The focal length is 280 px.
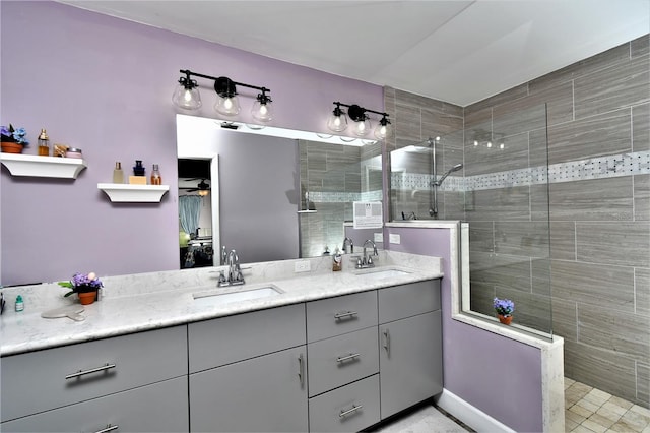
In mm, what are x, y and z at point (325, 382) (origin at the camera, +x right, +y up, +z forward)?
(3, -918, 1550)

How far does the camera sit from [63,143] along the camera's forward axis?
152 cm

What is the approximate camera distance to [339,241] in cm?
237

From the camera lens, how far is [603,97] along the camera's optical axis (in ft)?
6.88

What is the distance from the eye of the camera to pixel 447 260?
1.98 m

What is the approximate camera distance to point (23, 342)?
1.01 m

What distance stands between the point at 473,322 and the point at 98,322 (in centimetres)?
204

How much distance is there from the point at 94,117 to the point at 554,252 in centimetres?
344

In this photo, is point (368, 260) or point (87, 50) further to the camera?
point (368, 260)

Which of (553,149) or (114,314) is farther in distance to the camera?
(553,149)

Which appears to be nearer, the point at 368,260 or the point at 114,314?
the point at 114,314

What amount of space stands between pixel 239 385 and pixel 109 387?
51 cm

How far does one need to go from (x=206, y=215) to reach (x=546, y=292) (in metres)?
2.13

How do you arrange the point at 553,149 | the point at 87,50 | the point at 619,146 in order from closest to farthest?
the point at 87,50 < the point at 619,146 < the point at 553,149

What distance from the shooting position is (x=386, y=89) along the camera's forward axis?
2611 millimetres

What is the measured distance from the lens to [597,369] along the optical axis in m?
2.13

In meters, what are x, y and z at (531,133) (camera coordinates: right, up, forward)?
(1.26, 0.50, 1.70)

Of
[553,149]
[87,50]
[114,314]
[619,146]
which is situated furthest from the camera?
[553,149]

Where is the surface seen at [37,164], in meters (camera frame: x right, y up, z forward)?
(-1.46, 0.27, 1.42)

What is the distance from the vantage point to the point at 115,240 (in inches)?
63.6

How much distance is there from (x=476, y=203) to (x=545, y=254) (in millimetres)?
531

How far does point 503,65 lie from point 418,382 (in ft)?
8.35

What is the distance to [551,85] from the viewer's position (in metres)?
2.41
